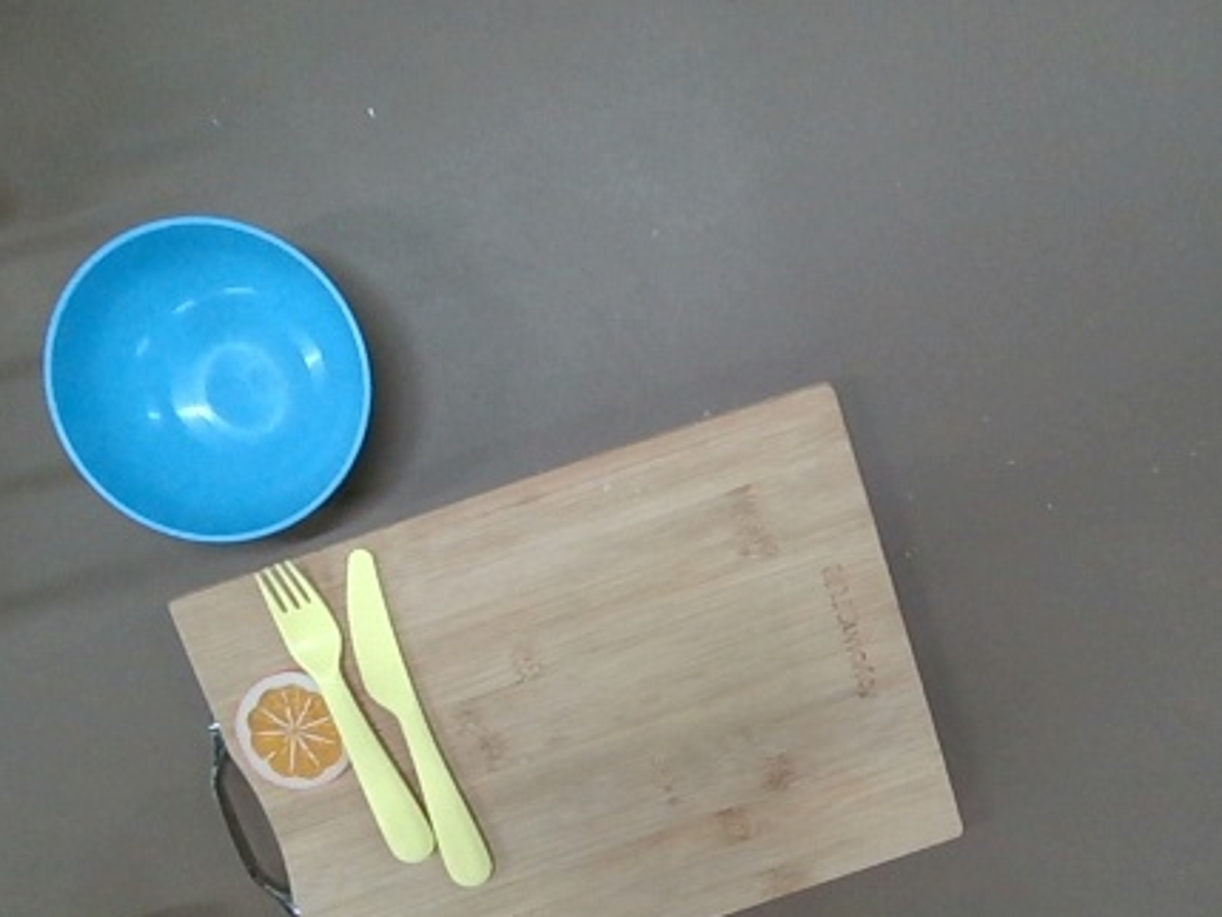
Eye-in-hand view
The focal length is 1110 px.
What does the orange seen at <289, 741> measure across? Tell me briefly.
About 47 millimetres, judging by the image.
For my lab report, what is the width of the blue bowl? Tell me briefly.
I'd put it at 132 millimetres.
